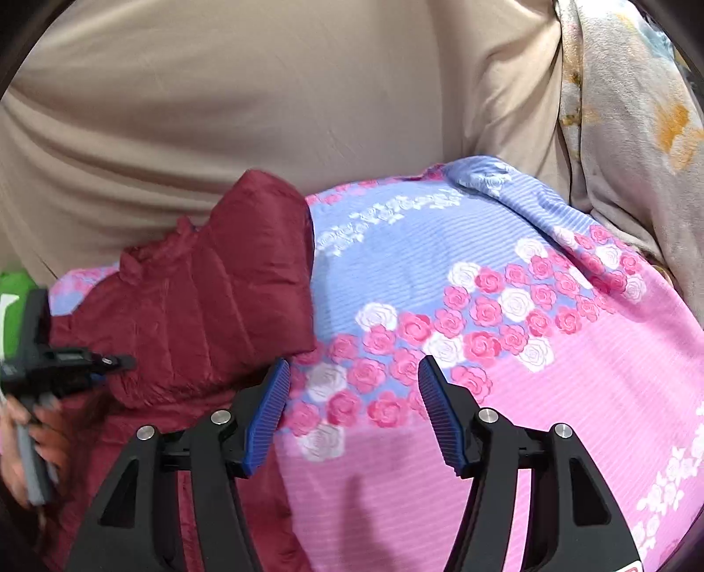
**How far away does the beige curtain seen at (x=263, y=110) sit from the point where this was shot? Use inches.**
About 12.2 inches.

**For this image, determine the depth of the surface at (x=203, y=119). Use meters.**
About 0.288 meters.

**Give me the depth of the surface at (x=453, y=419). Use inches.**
About 2.9 inches.

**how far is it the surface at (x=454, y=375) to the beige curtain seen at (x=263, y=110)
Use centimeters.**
About 40.4 centimeters.

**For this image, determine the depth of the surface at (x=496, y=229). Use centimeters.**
About 29.1 centimeters.

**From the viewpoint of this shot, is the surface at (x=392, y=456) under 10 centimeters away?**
No.

